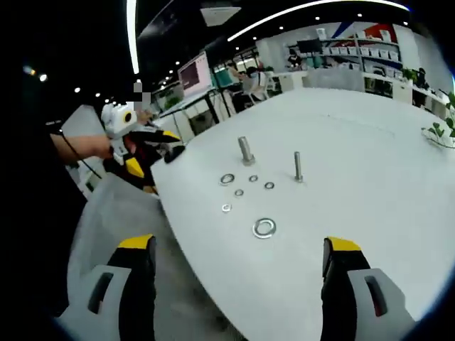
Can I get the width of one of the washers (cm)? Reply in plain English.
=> One of the washers has a width of 4 cm.
